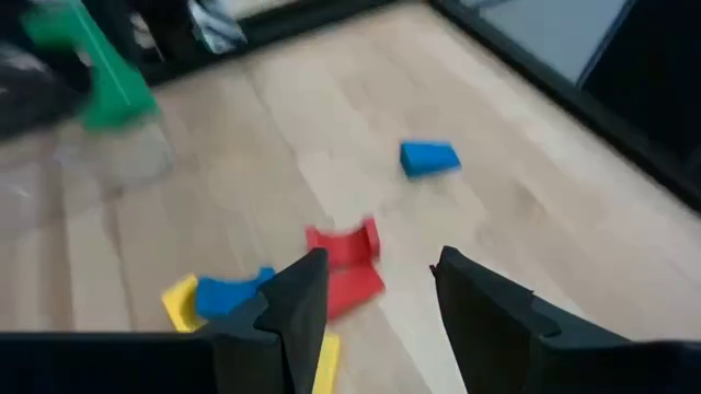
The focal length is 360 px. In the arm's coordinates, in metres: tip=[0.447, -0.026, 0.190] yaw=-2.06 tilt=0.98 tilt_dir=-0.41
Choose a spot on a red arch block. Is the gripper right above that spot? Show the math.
Red arch block: at (354, 246)
Going straight down, the gripper lands at: (397, 370)
Offset right in the image ≈ -0.031 m
Offset up in the image ≈ 0.100 m
Image right, in the arm's axes = (cos(yaw), sin(yaw)) = (cos(-2.06), sin(-2.06)) = (-0.470, -0.883)
Image up, in the arm's axes = (-sin(yaw), cos(yaw)) = (0.883, -0.470)
Move = offset right × image right + offset up × image up = -0.031 × (-0.470, -0.883) + 0.100 × (0.883, -0.470) = (0.103, -0.020) m
Goal = tip + move = (0.447, -0.026) + (0.103, -0.020) = (0.550, -0.046) m
Length of the move = √(0.103² + (-0.020)²) = 0.105 m
Lined up (within 0.02 m)? 0.105 ≥ 0.02, so no
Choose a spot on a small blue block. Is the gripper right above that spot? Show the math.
Small blue block: at (427, 157)
Going straight down, the gripper lands at: (397, 370)
Offset right in the image ≈ 0.044 m
Offset up in the image ≈ 0.193 m
Image right, in the arm's axes = (cos(yaw), sin(yaw)) = (cos(-2.06), sin(-2.06)) = (-0.470, -0.883)
Image up, in the arm's axes = (-sin(yaw), cos(yaw)) = (0.883, -0.470)
Move = offset right × image right + offset up × image up = 0.044 × (-0.470, -0.883) + 0.193 × (0.883, -0.470) = (0.150, -0.130) m
Goal = tip + move = (0.447, -0.026) + (0.150, -0.130) = (0.597, -0.156) m
Length of the move = √(0.150² + (-0.130)²) = 0.198 m
Lined up (within 0.02 m)? 0.198 ≥ 0.02, so no
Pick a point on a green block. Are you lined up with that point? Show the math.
Green block: at (59, 25)
Going straight down, the gripper lands at: (397, 370)
Offset right in the image ≈ -0.180 m
Offset up in the image ≈ 0.151 m
Image right, in the arm's axes = (cos(yaw), sin(yaw)) = (cos(-2.06), sin(-2.06)) = (-0.470, -0.883)
Image up, in the arm's axes = (-sin(yaw), cos(yaw)) = (0.883, -0.470)
Move = offset right × image right + offset up × image up = -0.180 × (-0.470, -0.883) + 0.151 × (0.883, -0.470) = (0.218, 0.088) m
Goal = tip + move = (0.447, -0.026) + (0.218, 0.088) = (0.665, 0.062) m
Length of the move = √(0.218² + 0.088²) = 0.235 m
Lined up (within 0.02 m)? 0.235 ≥ 0.02, so no
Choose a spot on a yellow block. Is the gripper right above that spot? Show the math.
Yellow block: at (179, 296)
Going straight down, the gripper lands at: (397, 370)
Offset right in the image ≈ -0.167 m
Offset up in the image ≈ 0.050 m
Image right, in the arm's axes = (cos(yaw), sin(yaw)) = (cos(-2.06), sin(-2.06)) = (-0.470, -0.883)
Image up, in the arm's axes = (-sin(yaw), cos(yaw)) = (0.883, -0.470)
Move = offset right × image right + offset up × image up = -0.167 × (-0.470, -0.883) + 0.050 × (0.883, -0.470) = (0.123, 0.124) m
Goal = tip + move = (0.447, -0.026) + (0.123, 0.124) = (0.570, 0.098) m
Length of the move = √(0.123² + 0.124²) = 0.175 m
Lined up (within 0.02 m)? 0.175 ≥ 0.02, so no
